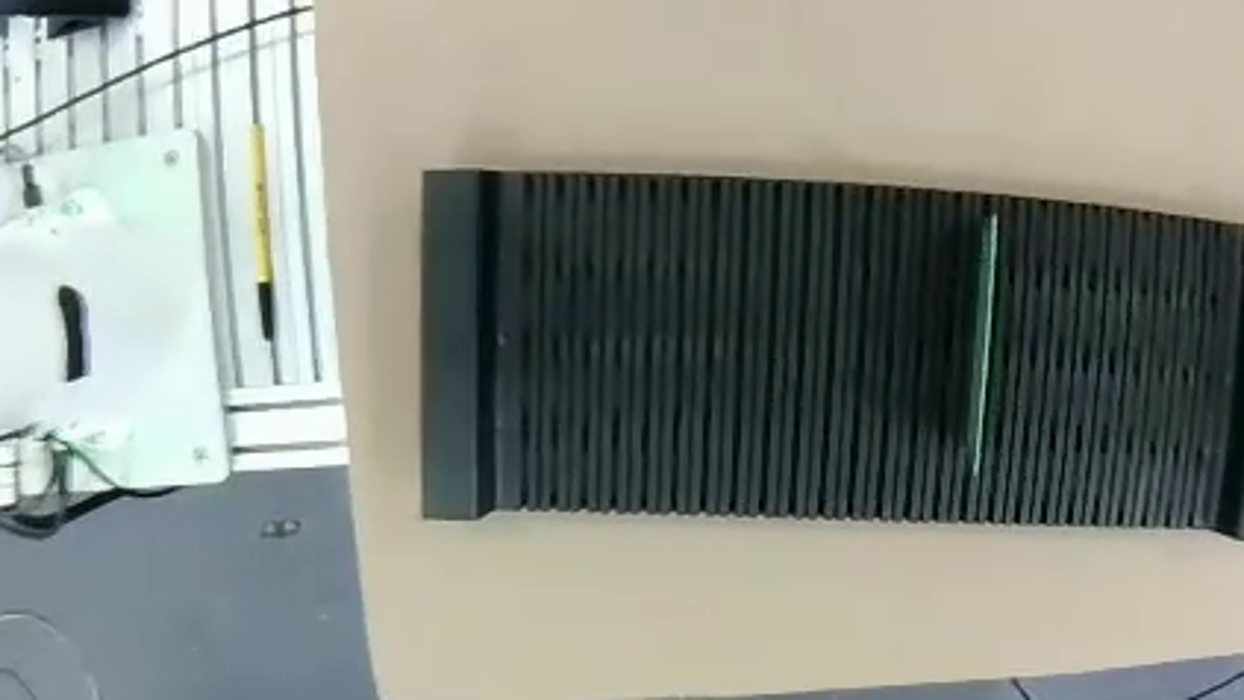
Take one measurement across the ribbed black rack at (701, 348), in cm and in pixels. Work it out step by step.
Real size ~ 17.6 cm
Edge pixels: (859, 519), (867, 187)
Size in the image = sqrt((867 - 859)**2 + (519 - 187)**2) = 332 px
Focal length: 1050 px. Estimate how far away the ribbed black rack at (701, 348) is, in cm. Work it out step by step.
Depth = focal length * real size / size in the image = 1050 * 17.6 / 332 = 55.7 cm
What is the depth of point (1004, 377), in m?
0.537
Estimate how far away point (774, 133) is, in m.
0.533
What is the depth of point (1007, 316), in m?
0.529
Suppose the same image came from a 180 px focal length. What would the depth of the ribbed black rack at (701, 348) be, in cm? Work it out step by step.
Depth = focal length * real size / size in the image = 180 * 17.6 / 332 = 9.5 cm
